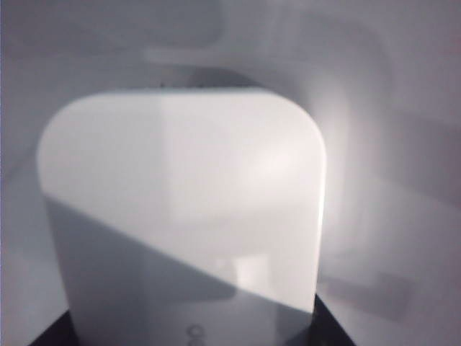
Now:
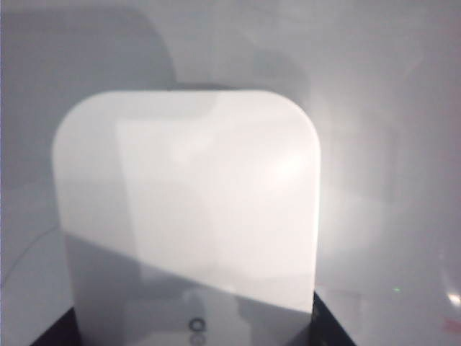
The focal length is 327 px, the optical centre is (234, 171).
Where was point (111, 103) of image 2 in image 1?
moved
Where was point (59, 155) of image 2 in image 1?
moved
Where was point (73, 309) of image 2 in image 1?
on the gripper
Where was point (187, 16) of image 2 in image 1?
out of view
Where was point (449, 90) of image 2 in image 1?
out of view
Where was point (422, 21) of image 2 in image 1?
out of view
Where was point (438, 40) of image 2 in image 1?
out of view
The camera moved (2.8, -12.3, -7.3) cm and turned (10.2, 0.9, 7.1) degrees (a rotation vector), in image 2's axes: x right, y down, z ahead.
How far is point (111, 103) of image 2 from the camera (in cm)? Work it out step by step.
Same point in image 1: it moved, so can't triangulate
Depth ≈ 7.6 cm
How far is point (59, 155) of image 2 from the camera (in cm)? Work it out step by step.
Same point in image 1: it moved, so can't triangulate
Depth ≈ 7.9 cm
